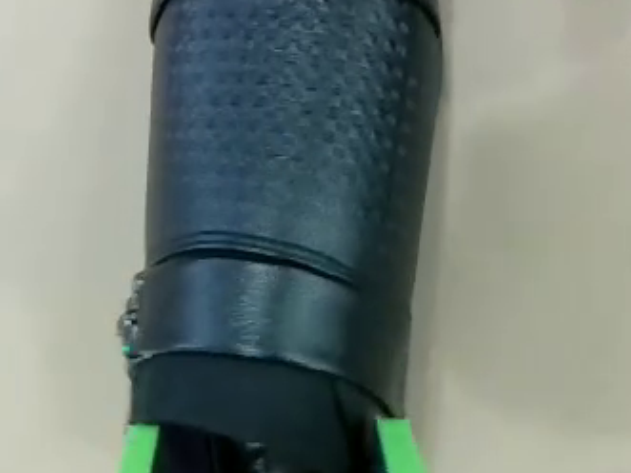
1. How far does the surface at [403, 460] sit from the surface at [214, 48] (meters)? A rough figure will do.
0.10 meters
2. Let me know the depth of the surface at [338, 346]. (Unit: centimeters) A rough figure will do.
14 centimeters
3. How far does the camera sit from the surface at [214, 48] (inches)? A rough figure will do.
6 inches
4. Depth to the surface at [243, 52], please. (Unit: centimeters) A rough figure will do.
16 centimeters
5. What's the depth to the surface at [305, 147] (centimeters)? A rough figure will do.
15 centimeters
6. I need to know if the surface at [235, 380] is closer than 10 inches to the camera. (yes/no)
Yes
